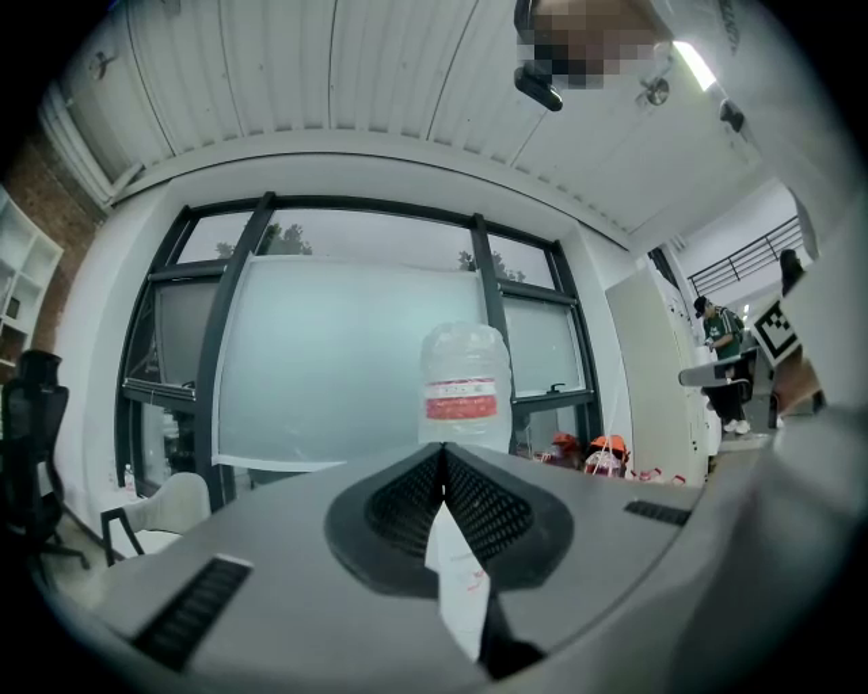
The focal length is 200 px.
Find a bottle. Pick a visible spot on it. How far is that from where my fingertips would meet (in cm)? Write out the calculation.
Where the fingertips would meet: pixel (453, 437), depth ≈ 11.0 cm
Bottle: pixel (465, 358), depth ≈ 52.2 cm
Forward = object depth − fingertip depth = 52.2 − 11.0 = 41.2 cm
Right of the fingertips ≈ 6.1 cm
Down from the fingertips ≈ -1.5 cm
Straight-line distance = √(forward² + right² + down²) = √(41.2² + 6.1² + (-1.5)²) = 41.7 cm
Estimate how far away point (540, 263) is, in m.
1.777
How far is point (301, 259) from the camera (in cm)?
110.6
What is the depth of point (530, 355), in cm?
137.0
